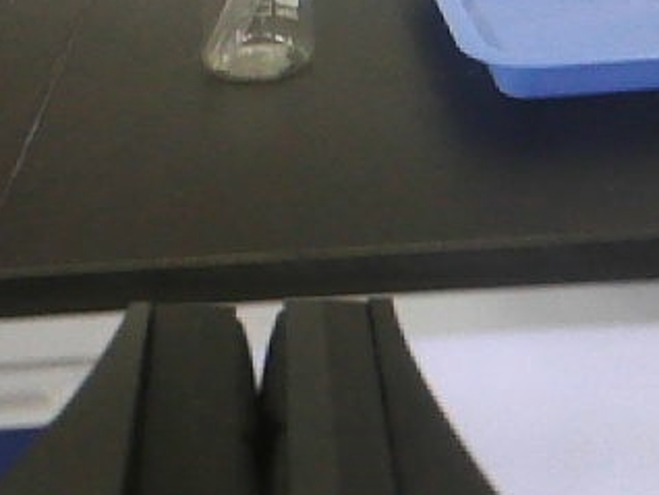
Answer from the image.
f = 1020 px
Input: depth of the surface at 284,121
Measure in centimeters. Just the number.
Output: 53.7
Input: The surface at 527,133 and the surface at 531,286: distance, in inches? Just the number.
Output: 3.8
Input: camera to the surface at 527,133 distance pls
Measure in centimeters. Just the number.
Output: 51.3
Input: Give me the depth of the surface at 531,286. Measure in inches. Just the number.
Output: 17.8
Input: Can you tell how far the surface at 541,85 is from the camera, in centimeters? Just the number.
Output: 52.6
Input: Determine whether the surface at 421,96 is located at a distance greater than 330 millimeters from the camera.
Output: Yes
